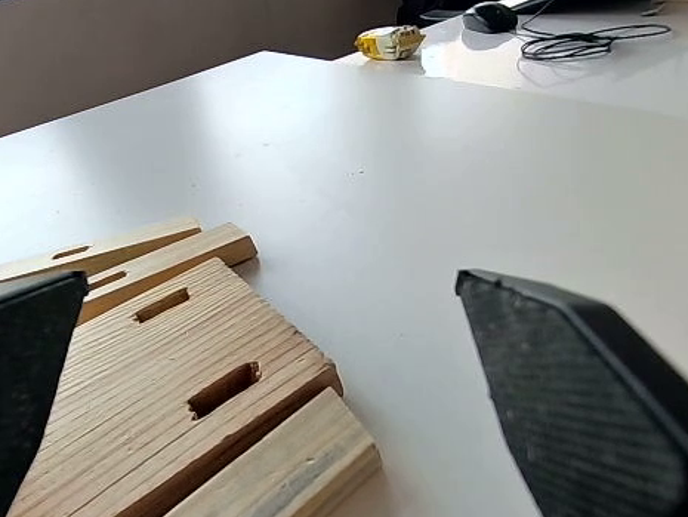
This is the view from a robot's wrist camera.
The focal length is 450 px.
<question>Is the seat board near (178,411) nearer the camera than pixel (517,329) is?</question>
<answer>No</answer>
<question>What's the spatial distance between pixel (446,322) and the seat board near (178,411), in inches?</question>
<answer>The distance is about 6.0 in.</answer>
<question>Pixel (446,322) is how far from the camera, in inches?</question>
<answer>Depth: 10.4 in.</answer>
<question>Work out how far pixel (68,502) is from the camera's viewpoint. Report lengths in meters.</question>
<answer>About 0.170 m.</answer>
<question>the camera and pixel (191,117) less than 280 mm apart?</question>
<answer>No</answer>
